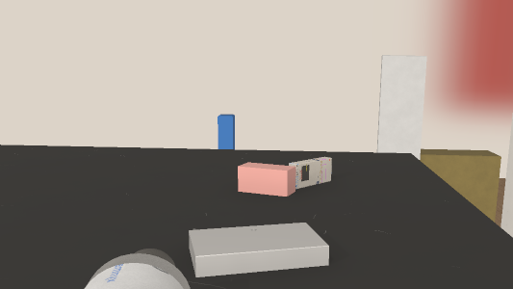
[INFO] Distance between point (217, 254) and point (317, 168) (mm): 305
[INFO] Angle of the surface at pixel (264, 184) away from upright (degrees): 0
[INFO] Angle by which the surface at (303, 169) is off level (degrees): 89
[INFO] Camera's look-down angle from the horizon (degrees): 9
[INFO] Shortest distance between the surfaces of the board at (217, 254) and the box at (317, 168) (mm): 185
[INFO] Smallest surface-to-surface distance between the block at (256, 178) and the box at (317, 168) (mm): 9
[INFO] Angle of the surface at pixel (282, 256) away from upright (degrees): 0
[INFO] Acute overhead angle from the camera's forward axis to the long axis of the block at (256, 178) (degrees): 66
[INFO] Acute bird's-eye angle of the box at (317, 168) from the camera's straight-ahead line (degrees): 47
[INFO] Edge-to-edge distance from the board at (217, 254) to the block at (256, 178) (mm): 149
